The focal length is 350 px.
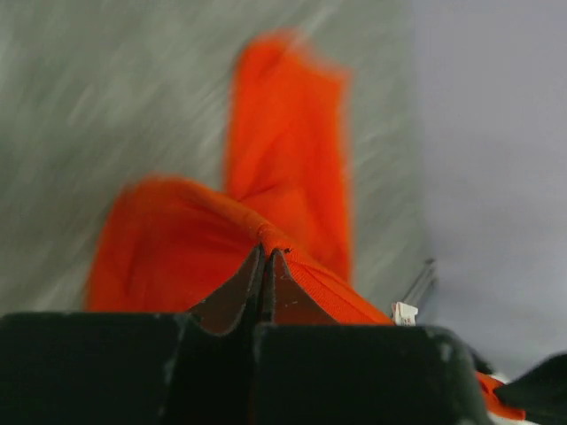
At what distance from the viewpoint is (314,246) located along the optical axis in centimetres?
42.9

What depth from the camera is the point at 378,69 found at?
1.933 feet

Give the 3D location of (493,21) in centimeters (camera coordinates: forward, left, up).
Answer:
(57.0, -35.2, 32.1)

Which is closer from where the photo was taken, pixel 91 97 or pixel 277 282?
pixel 277 282

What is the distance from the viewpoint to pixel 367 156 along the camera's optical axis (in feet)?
1.827

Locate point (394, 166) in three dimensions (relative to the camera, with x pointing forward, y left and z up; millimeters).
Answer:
(644, -209, 89)

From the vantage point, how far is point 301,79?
408 millimetres

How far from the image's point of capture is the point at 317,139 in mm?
429

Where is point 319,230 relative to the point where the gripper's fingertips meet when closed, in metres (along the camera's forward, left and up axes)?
(0.289, -0.053, -0.002)

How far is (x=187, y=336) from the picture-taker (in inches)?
1.55

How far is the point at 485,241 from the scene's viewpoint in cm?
70.0

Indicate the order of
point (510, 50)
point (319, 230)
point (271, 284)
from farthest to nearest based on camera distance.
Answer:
1. point (510, 50)
2. point (319, 230)
3. point (271, 284)

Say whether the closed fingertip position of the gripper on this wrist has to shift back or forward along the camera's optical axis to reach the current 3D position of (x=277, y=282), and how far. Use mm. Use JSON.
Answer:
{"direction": "back", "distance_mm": 47}

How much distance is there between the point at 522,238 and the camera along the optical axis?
65.7cm

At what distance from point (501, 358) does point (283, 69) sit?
786mm

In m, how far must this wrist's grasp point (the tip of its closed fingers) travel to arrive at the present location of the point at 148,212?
0.138

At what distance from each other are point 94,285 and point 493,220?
2.304ft

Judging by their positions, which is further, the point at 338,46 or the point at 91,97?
the point at 338,46

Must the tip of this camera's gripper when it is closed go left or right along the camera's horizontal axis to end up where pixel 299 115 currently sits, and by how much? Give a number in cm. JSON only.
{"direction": "right", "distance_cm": 2.6}

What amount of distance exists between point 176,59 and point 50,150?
0.128 meters

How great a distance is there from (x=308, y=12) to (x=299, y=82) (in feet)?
0.335

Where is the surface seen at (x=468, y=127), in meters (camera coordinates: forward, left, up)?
(0.645, -0.349, 0.165)

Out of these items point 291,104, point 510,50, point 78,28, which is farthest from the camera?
point 510,50

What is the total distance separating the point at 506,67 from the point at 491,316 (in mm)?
506

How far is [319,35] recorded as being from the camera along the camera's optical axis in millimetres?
450

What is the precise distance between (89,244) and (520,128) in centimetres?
67.9

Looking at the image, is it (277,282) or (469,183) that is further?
(469,183)
